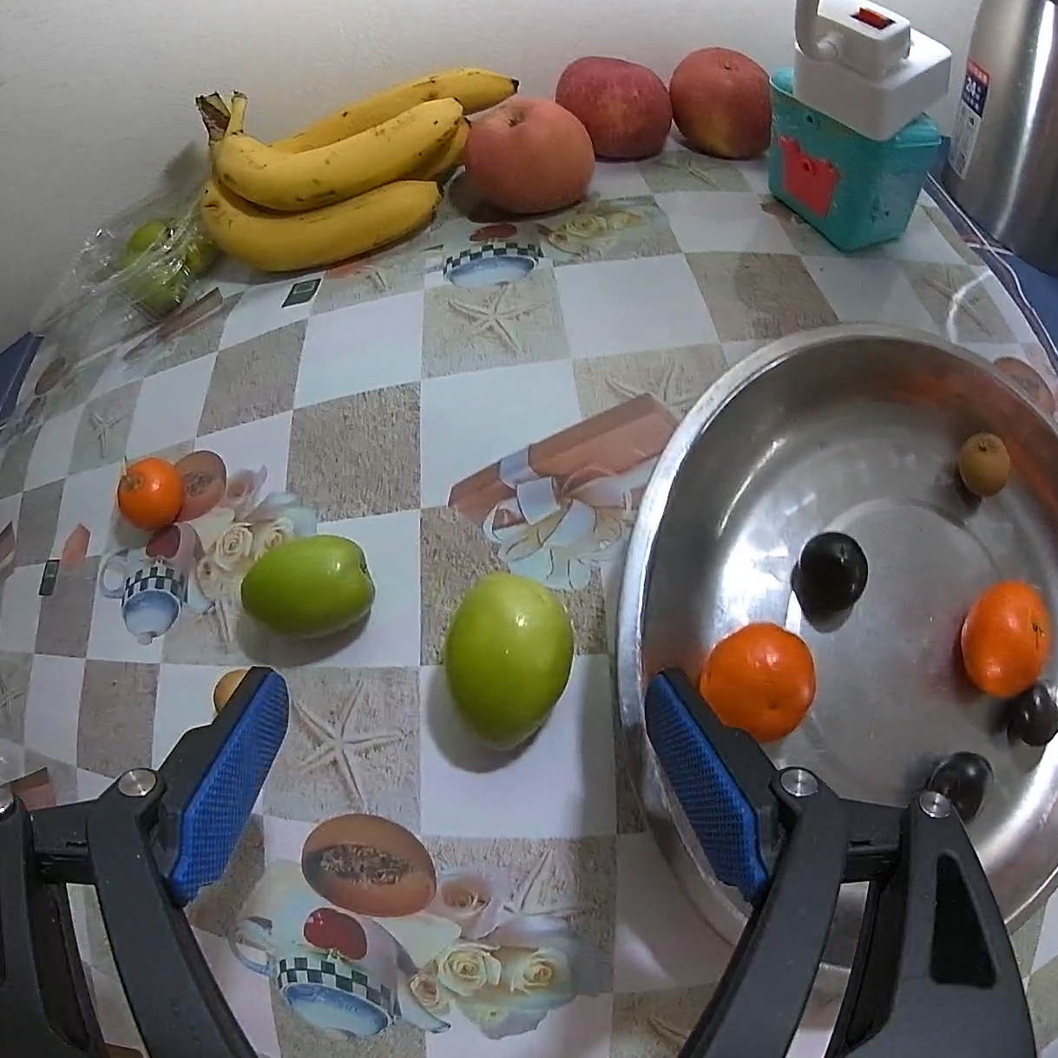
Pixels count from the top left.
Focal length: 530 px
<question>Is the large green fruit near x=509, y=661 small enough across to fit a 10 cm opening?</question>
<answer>yes</answer>
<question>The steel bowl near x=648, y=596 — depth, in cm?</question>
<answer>Relative to the camera, the steel bowl near x=648, y=596 sits at a depth of 14.7 cm.</answer>
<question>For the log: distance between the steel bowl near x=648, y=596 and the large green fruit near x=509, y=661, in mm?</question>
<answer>The steel bowl near x=648, y=596 and the large green fruit near x=509, y=661 are 44 mm apart.</answer>
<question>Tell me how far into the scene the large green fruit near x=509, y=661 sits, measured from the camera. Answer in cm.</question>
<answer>The large green fruit near x=509, y=661 sits 14.8 cm from the camera.</answer>
